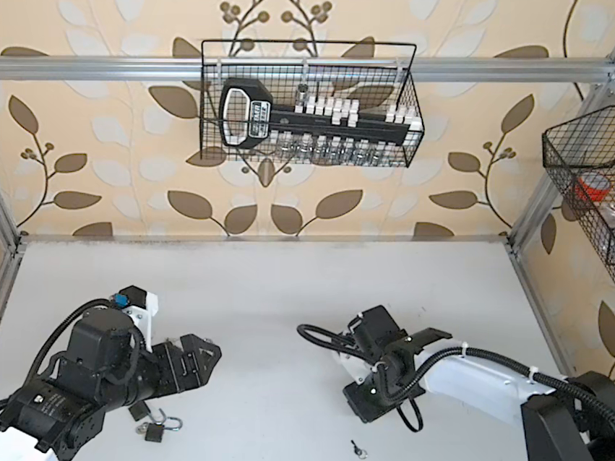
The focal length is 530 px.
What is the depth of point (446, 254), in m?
1.222
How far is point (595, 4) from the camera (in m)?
0.865
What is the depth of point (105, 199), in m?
1.186
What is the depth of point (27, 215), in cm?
123.5
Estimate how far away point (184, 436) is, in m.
0.936
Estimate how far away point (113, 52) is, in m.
0.934
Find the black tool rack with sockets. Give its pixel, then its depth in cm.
(323, 128), 84.5 cm
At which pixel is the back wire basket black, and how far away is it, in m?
(264, 103), 0.840 m
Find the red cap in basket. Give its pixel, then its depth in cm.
(590, 183), 89.1 cm
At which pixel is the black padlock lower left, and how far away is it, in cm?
(154, 433), 92.5 cm
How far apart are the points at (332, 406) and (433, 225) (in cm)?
54.4
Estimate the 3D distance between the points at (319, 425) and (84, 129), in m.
0.727
